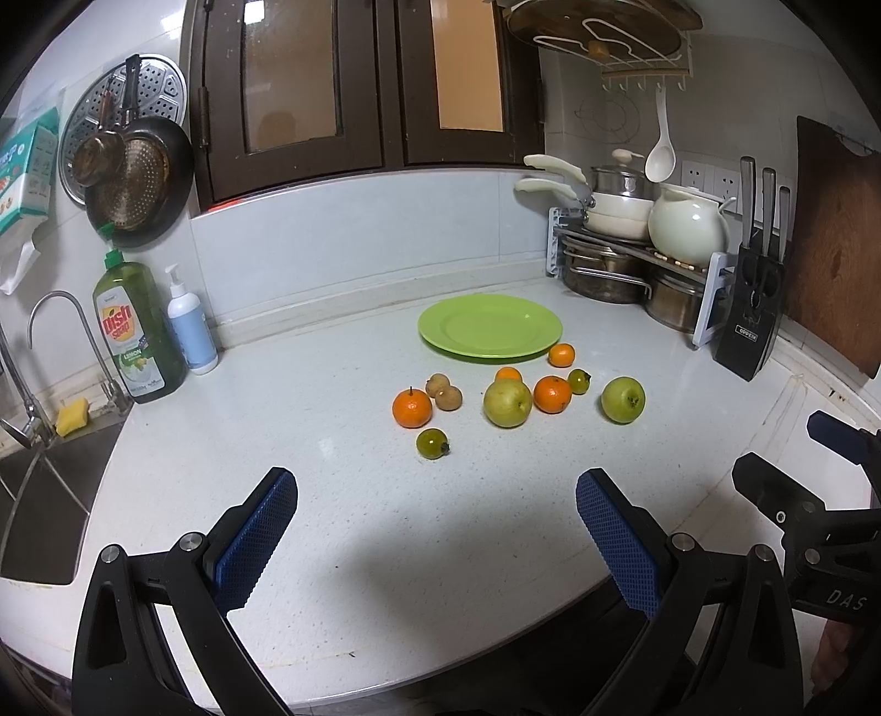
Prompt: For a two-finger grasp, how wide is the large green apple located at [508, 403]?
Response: The width across the large green apple located at [508, 403] works out to 5.0cm.

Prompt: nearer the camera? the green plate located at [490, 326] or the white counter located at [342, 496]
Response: Comparing the green plate located at [490, 326] and the white counter located at [342, 496], the smaller distance from the camera belongs to the white counter.

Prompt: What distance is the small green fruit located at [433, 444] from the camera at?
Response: The small green fruit located at [433, 444] sits 30.4cm from the camera.

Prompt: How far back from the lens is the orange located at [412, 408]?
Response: The camera is separated from the orange located at [412, 408] by 33.6cm.

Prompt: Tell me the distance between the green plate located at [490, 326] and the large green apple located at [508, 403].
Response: The direct distance between the green plate located at [490, 326] and the large green apple located at [508, 403] works out to 23.0cm.

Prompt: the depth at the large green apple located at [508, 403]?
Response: The camera is separated from the large green apple located at [508, 403] by 32.0cm.

